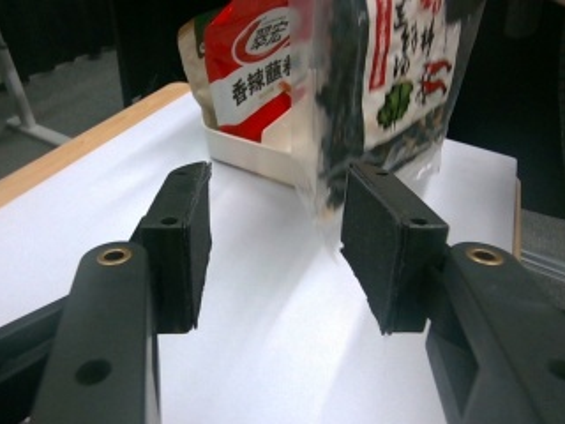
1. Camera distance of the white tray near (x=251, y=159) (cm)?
45.8cm, roughly.
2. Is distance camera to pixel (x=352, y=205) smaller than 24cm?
Yes.
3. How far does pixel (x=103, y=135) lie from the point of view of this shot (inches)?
It's about 22.0in away.
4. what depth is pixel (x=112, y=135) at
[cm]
Its depth is about 54.4cm.
